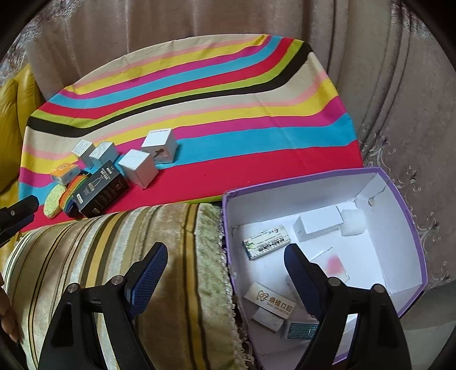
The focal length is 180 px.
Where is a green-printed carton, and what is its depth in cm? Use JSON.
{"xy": [266, 237], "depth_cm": 26.8}
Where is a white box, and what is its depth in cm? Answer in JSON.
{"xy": [318, 222], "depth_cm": 26.1}
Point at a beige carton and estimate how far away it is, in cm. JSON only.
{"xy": [272, 298], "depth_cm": 22.4}
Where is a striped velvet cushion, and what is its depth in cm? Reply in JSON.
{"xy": [142, 242], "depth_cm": 14.1}
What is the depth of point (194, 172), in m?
0.248
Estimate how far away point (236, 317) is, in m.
0.133
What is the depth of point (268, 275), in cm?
25.4
